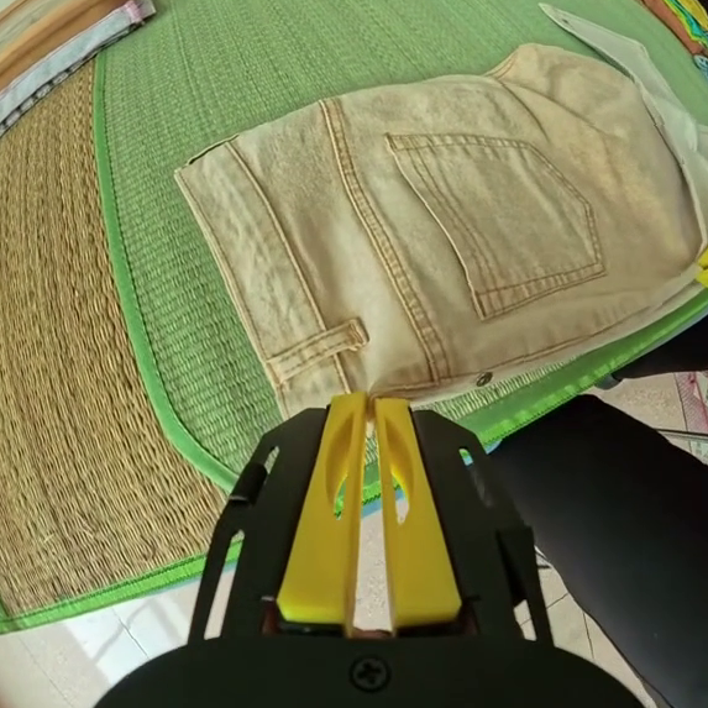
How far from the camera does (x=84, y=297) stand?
0.332 metres

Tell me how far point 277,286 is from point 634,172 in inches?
21.33

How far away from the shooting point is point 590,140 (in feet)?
1.269

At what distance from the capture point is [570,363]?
1.116 ft

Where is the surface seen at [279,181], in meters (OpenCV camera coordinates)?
(-0.079, -0.186, 0.349)

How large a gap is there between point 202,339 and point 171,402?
0.069 metres

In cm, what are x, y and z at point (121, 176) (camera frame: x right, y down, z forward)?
(-28.7, -23.1, 35.5)

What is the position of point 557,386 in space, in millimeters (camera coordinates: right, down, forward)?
(220, 29, 337)

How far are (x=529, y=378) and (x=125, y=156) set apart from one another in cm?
55.3

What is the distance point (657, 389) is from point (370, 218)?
1.646m

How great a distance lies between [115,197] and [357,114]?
0.977 feet

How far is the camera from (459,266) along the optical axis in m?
0.337

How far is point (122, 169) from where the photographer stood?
1.167 feet

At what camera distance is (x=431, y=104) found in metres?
0.366

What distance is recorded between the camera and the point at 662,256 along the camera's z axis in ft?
1.231

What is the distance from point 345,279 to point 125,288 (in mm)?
239

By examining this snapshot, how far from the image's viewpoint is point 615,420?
0.343 meters

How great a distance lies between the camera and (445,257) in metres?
0.337
